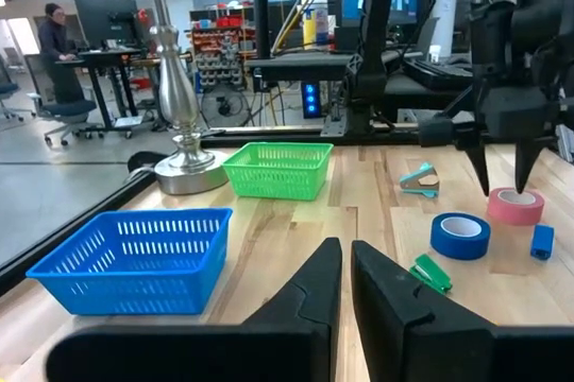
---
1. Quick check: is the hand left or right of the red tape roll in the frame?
left
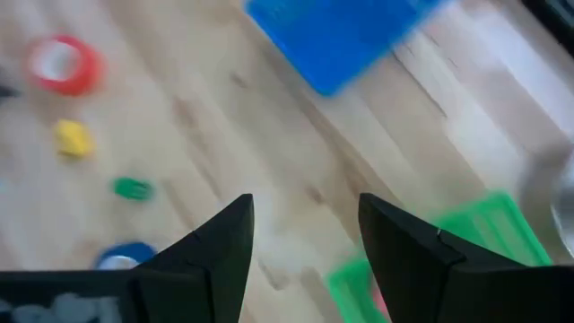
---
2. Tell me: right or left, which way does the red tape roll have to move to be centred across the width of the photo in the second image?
right
